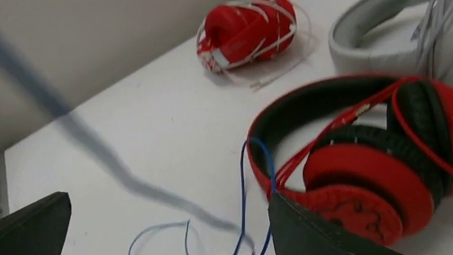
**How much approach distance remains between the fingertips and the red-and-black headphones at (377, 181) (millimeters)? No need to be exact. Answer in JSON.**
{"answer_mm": 48}

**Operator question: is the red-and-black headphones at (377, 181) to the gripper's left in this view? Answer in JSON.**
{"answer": false}

